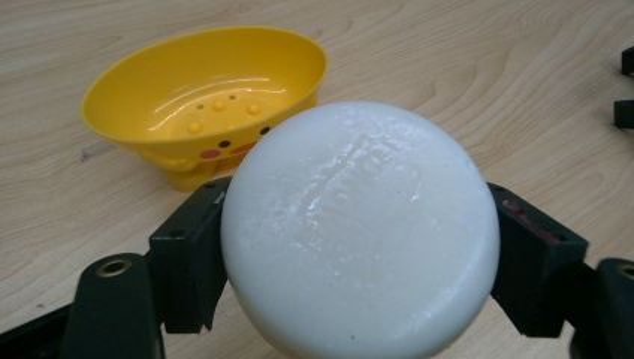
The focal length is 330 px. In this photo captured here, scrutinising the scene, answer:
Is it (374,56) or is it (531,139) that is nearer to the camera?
(531,139)

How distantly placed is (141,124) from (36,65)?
130mm

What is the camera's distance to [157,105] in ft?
0.61

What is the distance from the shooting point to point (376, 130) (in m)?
0.08

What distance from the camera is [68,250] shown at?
17.1cm

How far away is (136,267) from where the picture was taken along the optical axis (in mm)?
64

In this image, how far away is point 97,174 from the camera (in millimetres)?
194

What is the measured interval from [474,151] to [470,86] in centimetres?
7.0

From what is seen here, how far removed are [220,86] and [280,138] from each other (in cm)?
14.1

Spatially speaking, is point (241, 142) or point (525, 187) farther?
point (525, 187)

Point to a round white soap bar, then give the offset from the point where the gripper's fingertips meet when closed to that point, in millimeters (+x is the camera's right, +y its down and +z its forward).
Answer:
[359, 231], offset (-1, 3, -46)

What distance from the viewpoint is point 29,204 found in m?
0.18

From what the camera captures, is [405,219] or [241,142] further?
[241,142]

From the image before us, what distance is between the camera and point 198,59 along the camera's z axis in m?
0.19

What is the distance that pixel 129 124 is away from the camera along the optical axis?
169 mm

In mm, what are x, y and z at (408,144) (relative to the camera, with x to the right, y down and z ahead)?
(21, -8, 76)

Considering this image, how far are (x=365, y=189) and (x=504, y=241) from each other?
0.121 ft

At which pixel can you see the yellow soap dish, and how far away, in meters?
(210, 97), 0.199 meters

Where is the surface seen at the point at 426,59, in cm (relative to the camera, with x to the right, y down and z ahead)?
(9.6, -10.6, 28.3)
